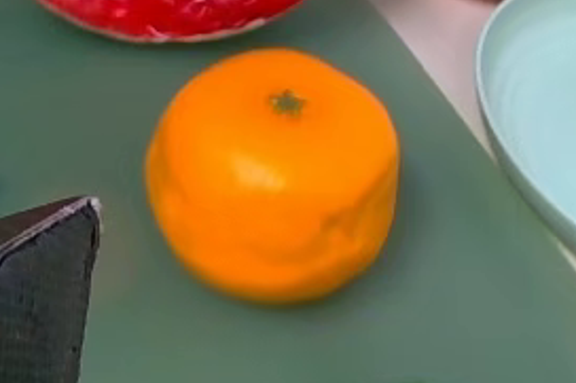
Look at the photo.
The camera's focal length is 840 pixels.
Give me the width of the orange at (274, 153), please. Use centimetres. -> Approximately 7.0 centimetres.
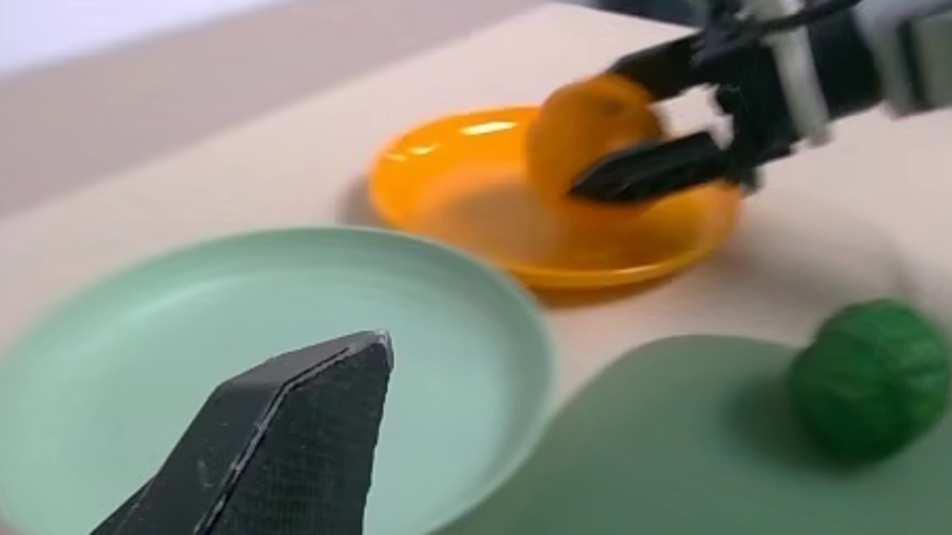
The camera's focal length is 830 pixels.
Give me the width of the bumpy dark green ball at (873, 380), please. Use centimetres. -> Approximately 5.7 centimetres.
